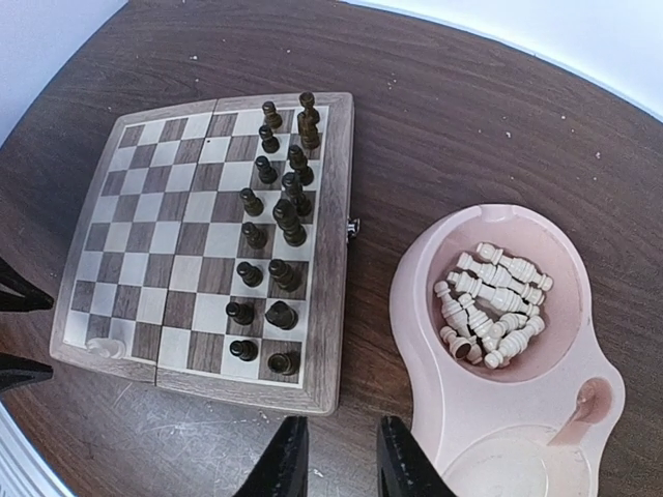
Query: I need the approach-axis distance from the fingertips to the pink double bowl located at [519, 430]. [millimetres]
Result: About 62mm, forward only.
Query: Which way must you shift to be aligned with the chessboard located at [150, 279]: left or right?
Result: Should be left.
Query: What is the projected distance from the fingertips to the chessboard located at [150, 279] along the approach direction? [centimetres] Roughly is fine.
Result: About 18cm.
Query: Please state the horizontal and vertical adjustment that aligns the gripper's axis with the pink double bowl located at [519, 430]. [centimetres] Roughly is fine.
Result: Move 12cm right and 10cm down.
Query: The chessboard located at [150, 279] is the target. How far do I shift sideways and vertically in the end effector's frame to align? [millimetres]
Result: You'd move 162mm left and 49mm down.
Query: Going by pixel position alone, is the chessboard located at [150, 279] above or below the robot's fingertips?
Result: In the image, the chessboard located at [150, 279] is above the robot's fingertips.
